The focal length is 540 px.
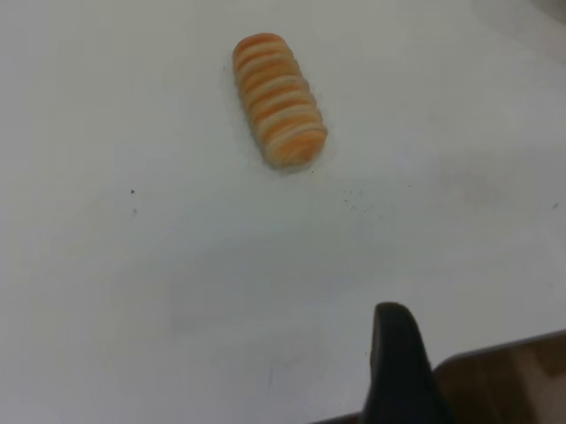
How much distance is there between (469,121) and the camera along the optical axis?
487mm

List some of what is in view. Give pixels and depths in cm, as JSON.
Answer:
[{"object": "tabletop", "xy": [177, 264], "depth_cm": 42.2}, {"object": "long bread", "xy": [279, 100], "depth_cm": 44.6}]

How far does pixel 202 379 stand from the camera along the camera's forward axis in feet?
1.235

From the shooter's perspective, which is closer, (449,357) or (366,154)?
(449,357)

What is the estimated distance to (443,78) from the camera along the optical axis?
0.515 meters

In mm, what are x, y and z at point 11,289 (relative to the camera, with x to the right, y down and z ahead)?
(-213, 55, 421)

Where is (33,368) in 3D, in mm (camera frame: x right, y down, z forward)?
(-181, 107, 387)

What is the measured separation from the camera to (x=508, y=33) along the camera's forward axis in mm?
545

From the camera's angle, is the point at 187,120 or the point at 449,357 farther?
the point at 187,120

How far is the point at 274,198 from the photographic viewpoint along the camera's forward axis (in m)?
0.451

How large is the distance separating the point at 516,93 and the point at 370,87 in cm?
13.2

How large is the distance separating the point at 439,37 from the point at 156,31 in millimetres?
280

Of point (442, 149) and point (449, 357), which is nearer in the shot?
point (449, 357)

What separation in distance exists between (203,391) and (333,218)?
16.6 centimetres

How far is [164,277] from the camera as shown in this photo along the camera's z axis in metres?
0.417

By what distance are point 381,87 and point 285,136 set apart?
0.131 metres

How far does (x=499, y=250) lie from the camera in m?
0.419

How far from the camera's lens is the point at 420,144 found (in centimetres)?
47.6
